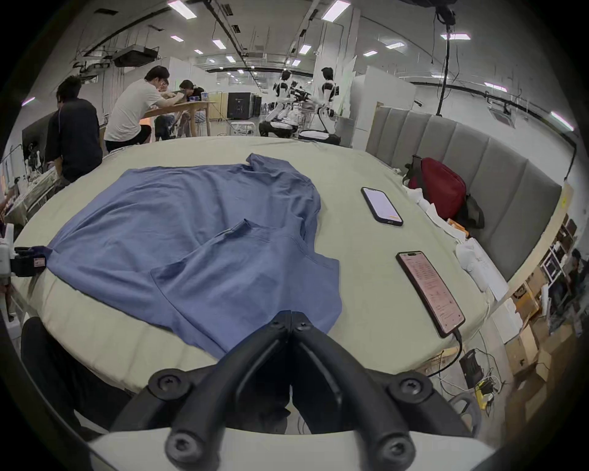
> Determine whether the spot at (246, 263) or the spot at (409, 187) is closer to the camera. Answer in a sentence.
When the spot at (246, 263) and the spot at (409, 187) are compared by distance to the camera, the closer is the spot at (246, 263).
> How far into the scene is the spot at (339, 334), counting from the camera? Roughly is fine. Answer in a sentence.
Seen from the camera, the spot at (339, 334) lies at a depth of 166 mm.
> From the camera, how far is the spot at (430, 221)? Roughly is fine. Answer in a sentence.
The distance between the lens and the spot at (430, 221) is 400 mm.
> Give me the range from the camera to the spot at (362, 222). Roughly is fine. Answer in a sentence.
The camera is separated from the spot at (362, 222) by 341 mm.
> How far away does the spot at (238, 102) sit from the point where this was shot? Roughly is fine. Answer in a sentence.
The depth of the spot at (238, 102) is 5630 mm.
